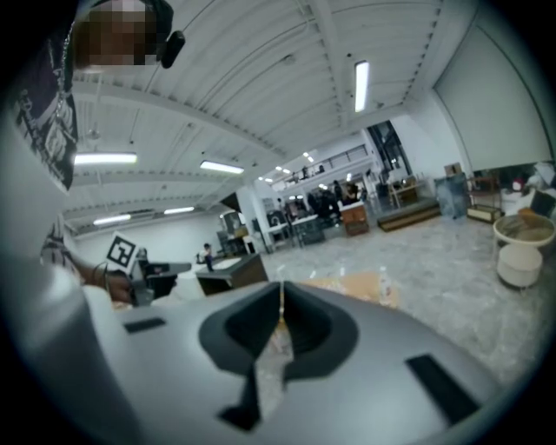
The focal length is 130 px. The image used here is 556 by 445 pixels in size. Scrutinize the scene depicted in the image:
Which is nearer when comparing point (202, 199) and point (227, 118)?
point (227, 118)

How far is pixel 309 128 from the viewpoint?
2786 millimetres

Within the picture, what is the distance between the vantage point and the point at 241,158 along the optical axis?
3.28 m

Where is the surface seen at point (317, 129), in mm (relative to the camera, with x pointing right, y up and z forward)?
(934, 2319, 2899)

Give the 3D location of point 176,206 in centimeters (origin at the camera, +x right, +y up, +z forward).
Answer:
(-378.0, 47.6, 400.3)

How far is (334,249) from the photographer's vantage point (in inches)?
109.08

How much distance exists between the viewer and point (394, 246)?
1784 mm

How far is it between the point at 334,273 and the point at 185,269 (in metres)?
2.03

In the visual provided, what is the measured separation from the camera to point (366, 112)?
239.9 centimetres

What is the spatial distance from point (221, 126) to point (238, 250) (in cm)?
449.2

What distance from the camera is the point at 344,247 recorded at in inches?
106.10

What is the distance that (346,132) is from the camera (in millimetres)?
2901

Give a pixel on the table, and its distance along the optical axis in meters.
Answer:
(360, 284), 0.785 meters

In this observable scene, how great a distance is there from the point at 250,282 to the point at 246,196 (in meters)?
4.36

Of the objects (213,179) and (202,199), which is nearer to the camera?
(213,179)

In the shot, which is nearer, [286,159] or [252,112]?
[252,112]

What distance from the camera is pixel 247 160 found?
3.49 meters

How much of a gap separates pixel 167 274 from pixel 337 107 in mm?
3473
